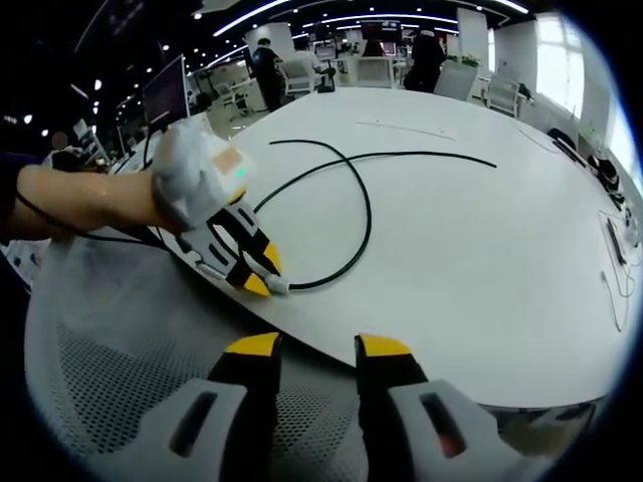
1. What's the z-distance of point (367, 154) from the camera? No need to be exact.
about 42 cm
2. Along the viewing direction, how far away is point (246, 136)? No need to be exact.
about 66 cm
3. Does point (482, 127) appear deeper in the image than point (471, 192)?
yes
4. Which sits further from the lens, point (295, 94) or point (417, 86)?
point (295, 94)
